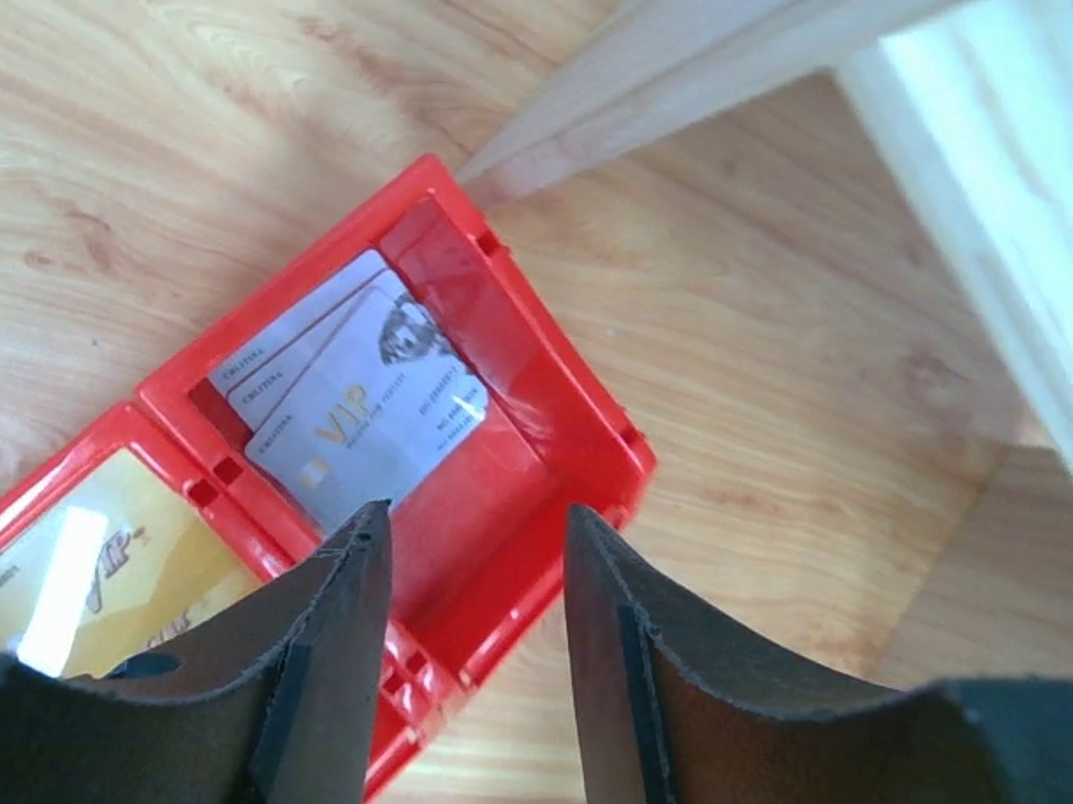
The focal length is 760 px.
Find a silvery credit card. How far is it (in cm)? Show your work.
Position in the image: (379, 412)
Edges: (313, 362), (430, 471)
Span in pixels = √((430 - 313)² + (471 - 362)²) = 160 px
Actual span ≈ 6.8 cm
Distance = focal length · actual span / span in pixels = 760 · 6.8 / 160 = 32.3 cm
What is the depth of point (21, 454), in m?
0.272
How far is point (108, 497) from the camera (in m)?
0.277
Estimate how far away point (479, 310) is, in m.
0.286
